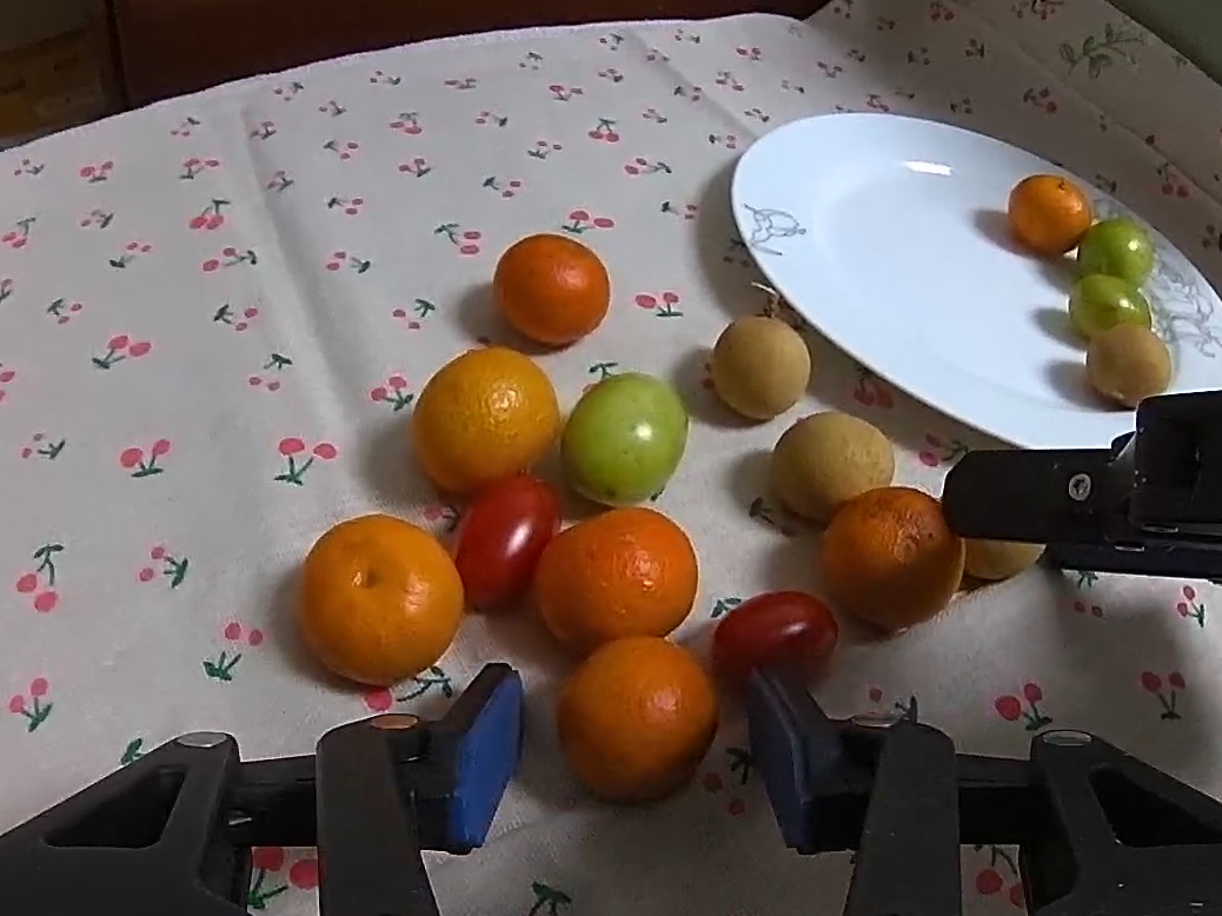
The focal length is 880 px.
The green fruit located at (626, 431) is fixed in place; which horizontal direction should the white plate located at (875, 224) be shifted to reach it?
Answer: Left.
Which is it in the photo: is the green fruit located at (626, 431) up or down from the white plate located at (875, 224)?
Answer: Down.
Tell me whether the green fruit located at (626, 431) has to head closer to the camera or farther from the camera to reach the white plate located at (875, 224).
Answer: Farther.
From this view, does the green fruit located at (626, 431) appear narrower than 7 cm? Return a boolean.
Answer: True
